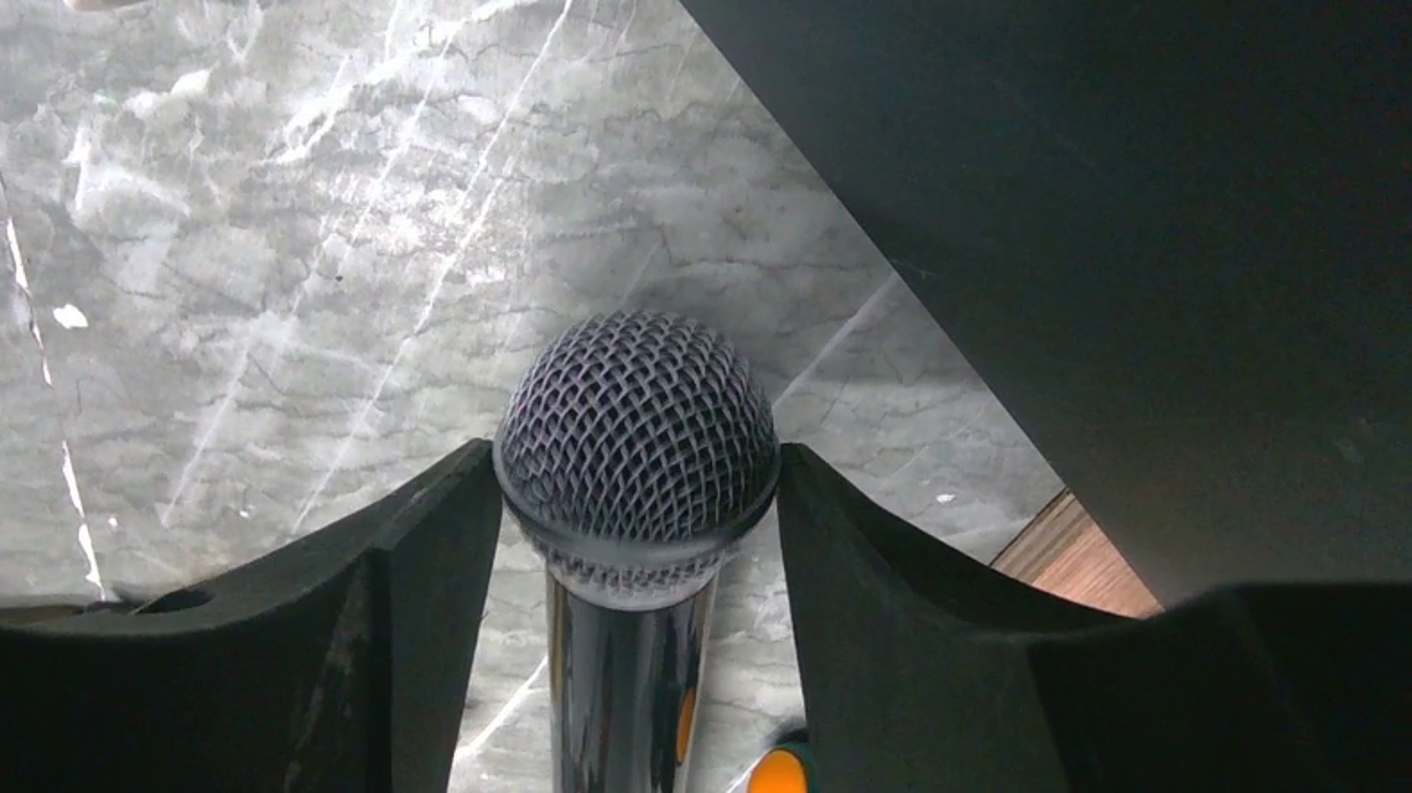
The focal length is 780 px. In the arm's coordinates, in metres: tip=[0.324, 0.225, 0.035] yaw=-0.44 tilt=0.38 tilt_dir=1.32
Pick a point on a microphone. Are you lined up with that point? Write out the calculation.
Microphone: at (637, 438)
Going straight down, the gripper lands at: (635, 456)
Offset right in the image ≈ 0.003 m
Offset up in the image ≈ 0.016 m
Image right, in the arm's axes = (cos(yaw), sin(yaw)) = (cos(-0.44), sin(-0.44)) = (0.905, -0.426)
Image up, in the arm's axes = (-sin(yaw), cos(yaw)) = (0.426, 0.905)
Move = offset right · image right + offset up · image up = 0.003 · (0.905, -0.426) + 0.016 · (0.426, 0.905) = (0.010, 0.013) m
New position = tip + move = (0.324, 0.225) + (0.010, 0.013) = (0.334, 0.238) m
Length of the move = √(0.010² + 0.013²) = 0.016 m
Lined up (within 0.02 m)? 0.016 < 0.02, so yes
